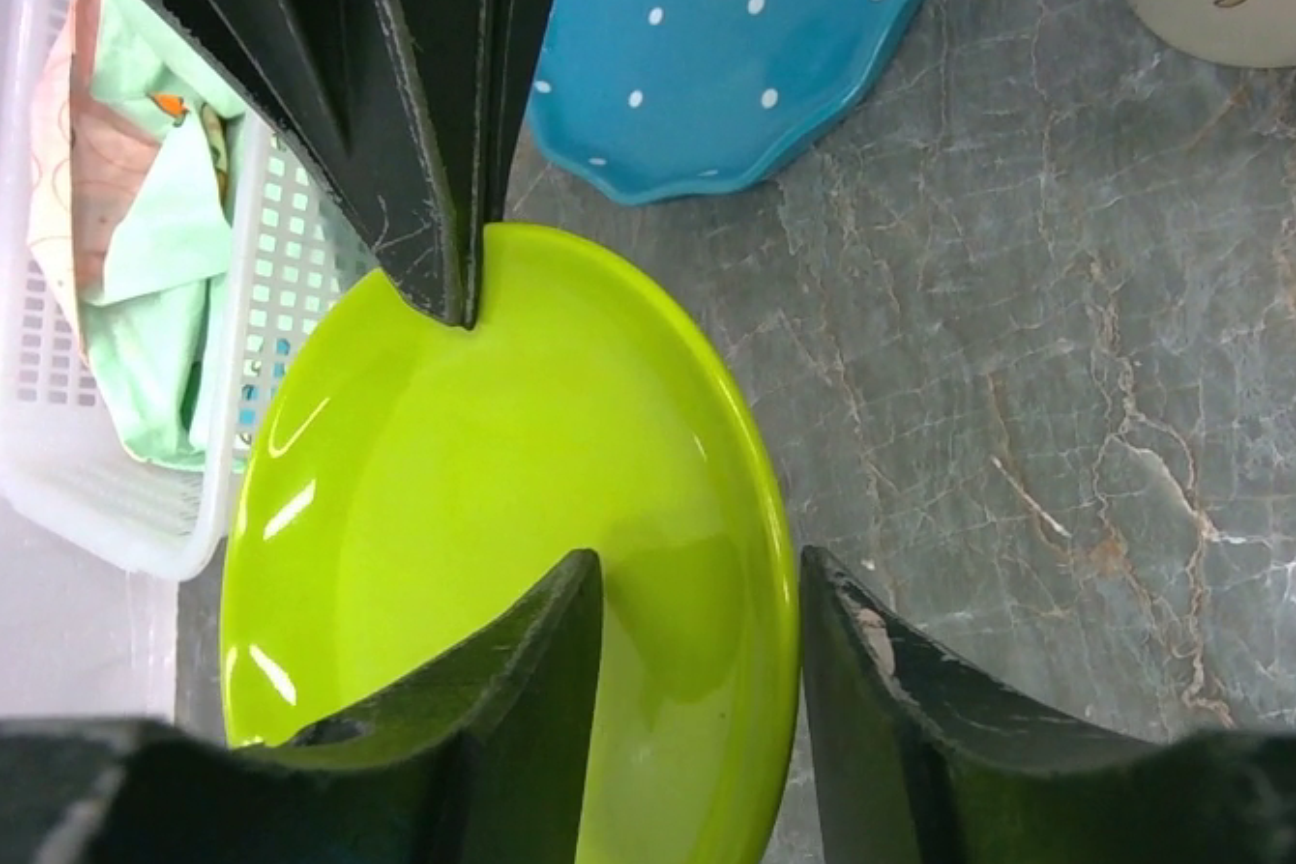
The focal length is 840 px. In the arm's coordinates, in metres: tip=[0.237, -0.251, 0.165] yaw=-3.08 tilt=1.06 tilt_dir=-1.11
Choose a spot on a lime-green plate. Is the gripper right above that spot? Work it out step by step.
Lime-green plate: pixel (465, 453)
Spot straight below the gripper: (698, 565)
Error right in the picture ≈ -0.056 m
Error up in the picture ≈ 0.022 m
Picture right, in the arm's axes = (cos(yaw), sin(yaw)) = (cos(-3.08), sin(-3.08)) = (-0.998, -0.062)
Picture up, in the arm's axes = (-sin(yaw), cos(yaw)) = (0.062, -0.998)
Move = error right × picture right + error up × picture up = -0.056 × (-0.998, -0.062) + 0.022 × (0.062, -0.998) = (0.057, -0.018) m
Goal = tip + move = (0.237, -0.251) + (0.057, -0.018) = (0.294, -0.269) m
Length of the move = √(0.057² + (-0.018)²) = 0.060 m
Lined up (within 0.02 m)? 0.060 ≥ 0.02, so no
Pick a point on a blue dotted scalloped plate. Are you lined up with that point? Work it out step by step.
Blue dotted scalloped plate: pixel (693, 86)
Spot straight below the gripper: (698, 565)
Error right in the picture ≈ -0.096 m
Error up in the picture ≈ 0.174 m
Picture right, in the arm's axes = (cos(yaw), sin(yaw)) = (cos(-3.08), sin(-3.08)) = (-0.998, -0.062)
Picture up, in the arm's axes = (-sin(yaw), cos(yaw)) = (0.062, -0.998)
Move = error right × picture right + error up × picture up = -0.096 × (-0.998, -0.062) + 0.174 × (0.062, -0.998) = (0.107, -0.168) m
Goal = tip + move = (0.237, -0.251) + (0.107, -0.168) = (0.344, -0.419) m
Length of the move = √(0.107² + (-0.168)²) = 0.199 m
Lined up (within 0.02 m)? 0.199 ≥ 0.02, so no
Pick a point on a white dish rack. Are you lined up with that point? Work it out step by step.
White dish rack: pixel (146, 515)
Spot straight below the gripper: (698, 565)
Error right in the picture ≈ -0.361 m
Error up in the picture ≈ 0.009 m
Picture right, in the arm's axes = (cos(yaw), sin(yaw)) = (cos(-3.08), sin(-3.08)) = (-0.998, -0.062)
Picture up, in the arm's axes = (-sin(yaw), cos(yaw)) = (0.062, -0.998)
Move = error right × picture right + error up × picture up = -0.361 × (-0.998, -0.062) + 0.009 × (0.062, -0.998) = (0.361, 0.013) m
Goal = tip + move = (0.237, -0.251) + (0.361, 0.013) = (0.598, -0.238) m
Length of the move = √(0.361² + 0.013²) = 0.361 m
Lined up (within 0.02 m)? 0.361 ≥ 0.02, so no
